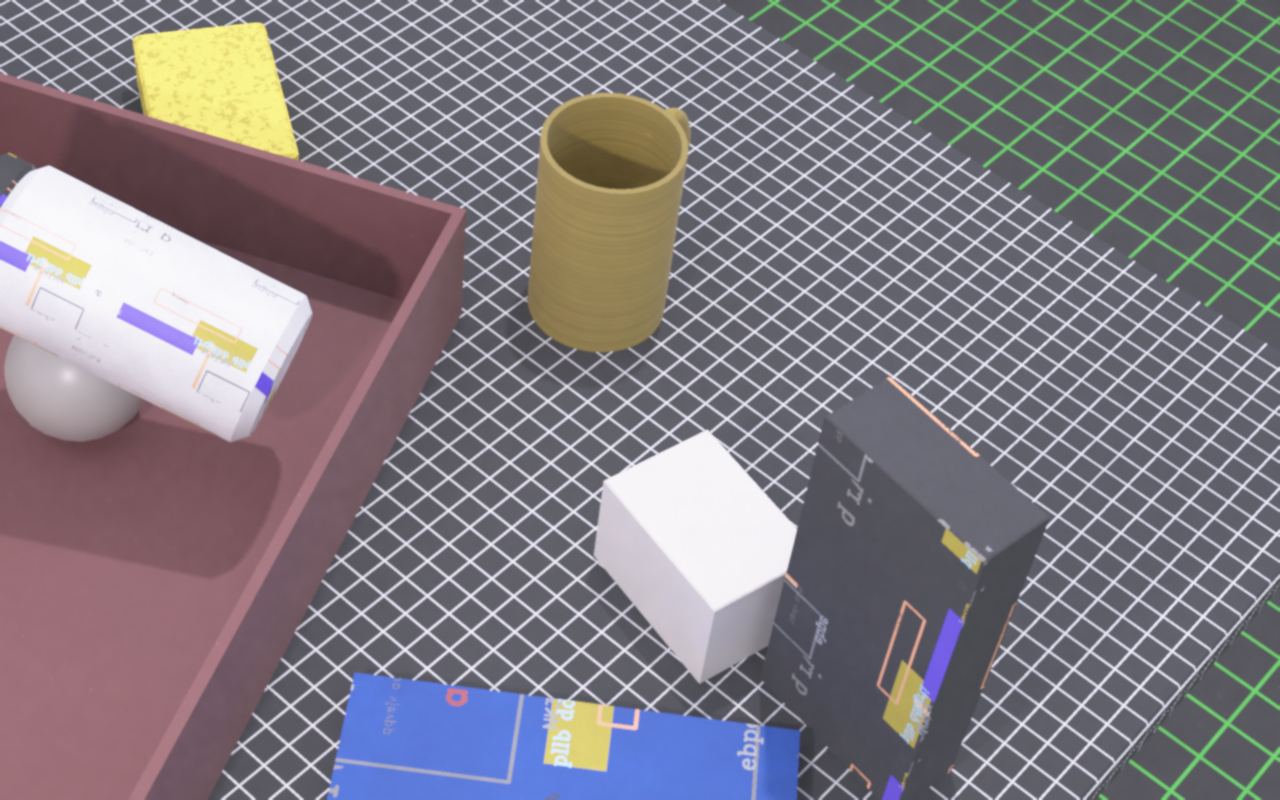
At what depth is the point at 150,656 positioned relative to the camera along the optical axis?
37.43 inches

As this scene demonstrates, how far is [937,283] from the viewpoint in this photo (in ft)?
3.791

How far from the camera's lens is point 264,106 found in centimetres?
113.9

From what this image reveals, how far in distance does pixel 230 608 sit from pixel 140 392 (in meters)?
0.107

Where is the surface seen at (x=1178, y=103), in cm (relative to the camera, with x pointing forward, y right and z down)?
(251.2, 63.1, -34.7)

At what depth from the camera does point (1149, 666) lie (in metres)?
1.003

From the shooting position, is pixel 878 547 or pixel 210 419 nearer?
pixel 878 547

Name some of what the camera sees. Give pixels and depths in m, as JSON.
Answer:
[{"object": "box", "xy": [897, 590], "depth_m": 0.853}]

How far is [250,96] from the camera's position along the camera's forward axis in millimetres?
1143

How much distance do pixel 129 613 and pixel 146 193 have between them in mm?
249

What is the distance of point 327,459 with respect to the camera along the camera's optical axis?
37.05 inches

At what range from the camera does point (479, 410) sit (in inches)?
41.97

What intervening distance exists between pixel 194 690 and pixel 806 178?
1.635 ft

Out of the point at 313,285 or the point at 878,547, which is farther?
the point at 313,285

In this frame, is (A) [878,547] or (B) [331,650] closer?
(A) [878,547]

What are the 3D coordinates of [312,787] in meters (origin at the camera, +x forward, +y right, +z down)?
(0.919, -0.140, 0.166)

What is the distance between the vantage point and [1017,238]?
3.886 feet

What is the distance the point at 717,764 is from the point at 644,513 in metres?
0.116
